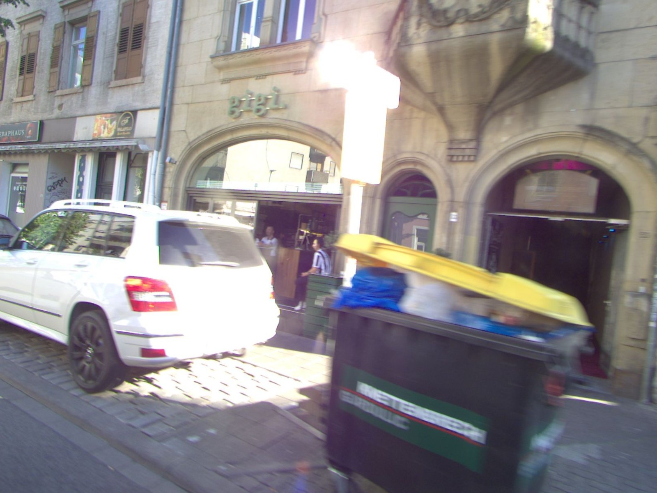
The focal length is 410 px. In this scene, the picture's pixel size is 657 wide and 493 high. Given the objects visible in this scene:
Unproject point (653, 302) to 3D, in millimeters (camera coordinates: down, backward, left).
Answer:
(693, -5234, -4127)

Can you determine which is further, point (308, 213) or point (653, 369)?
point (308, 213)

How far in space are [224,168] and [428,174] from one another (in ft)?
21.9

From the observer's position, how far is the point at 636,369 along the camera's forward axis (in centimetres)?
527

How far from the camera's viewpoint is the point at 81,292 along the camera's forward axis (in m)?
3.56

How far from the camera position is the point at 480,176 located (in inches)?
251

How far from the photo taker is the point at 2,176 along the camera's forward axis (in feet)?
46.0

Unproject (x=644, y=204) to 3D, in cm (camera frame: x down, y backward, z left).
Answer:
(-53, -548, -418)

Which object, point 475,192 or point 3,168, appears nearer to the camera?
point 475,192

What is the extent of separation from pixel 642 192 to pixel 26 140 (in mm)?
15762

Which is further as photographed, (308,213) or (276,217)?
(276,217)

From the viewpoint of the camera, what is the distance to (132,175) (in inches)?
435

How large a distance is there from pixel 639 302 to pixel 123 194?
1125 centimetres

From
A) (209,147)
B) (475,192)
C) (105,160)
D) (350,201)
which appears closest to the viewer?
(475,192)

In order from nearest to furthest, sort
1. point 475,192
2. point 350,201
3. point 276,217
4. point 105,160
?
point 475,192 → point 350,201 → point 105,160 → point 276,217

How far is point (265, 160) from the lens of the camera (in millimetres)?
12835

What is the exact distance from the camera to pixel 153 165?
9767 millimetres

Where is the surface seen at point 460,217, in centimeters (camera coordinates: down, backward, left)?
(-43, -641, -207)

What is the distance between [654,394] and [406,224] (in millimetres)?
4053

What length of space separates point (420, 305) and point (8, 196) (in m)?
17.0

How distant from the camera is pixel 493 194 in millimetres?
7841

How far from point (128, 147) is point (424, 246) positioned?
7.72 m

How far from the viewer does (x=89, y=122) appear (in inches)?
446
